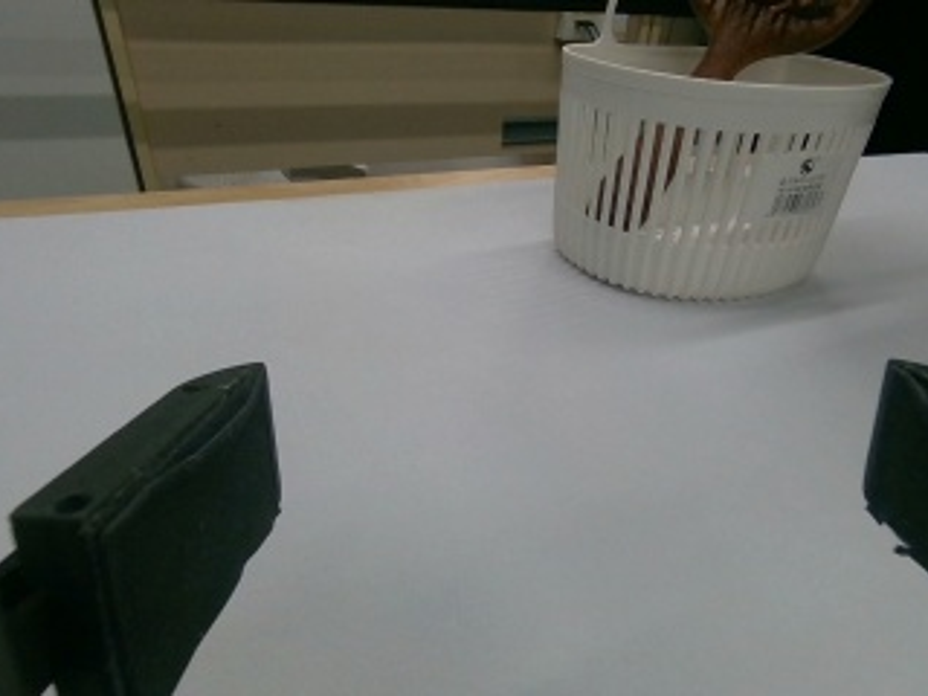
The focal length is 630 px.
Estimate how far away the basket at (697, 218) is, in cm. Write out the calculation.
Actual size ≈ 13.8 cm
Edges: (558, 129), (838, 203)
Apparent size = √((838 − 558)² + (203 − 129)²) = 290 px
Depth = focal length × actual size ÷ apparent size = 630 × 13.8 ÷ 290 = 30.0 cm
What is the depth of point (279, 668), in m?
0.141
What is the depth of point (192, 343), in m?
0.250
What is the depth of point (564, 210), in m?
0.322
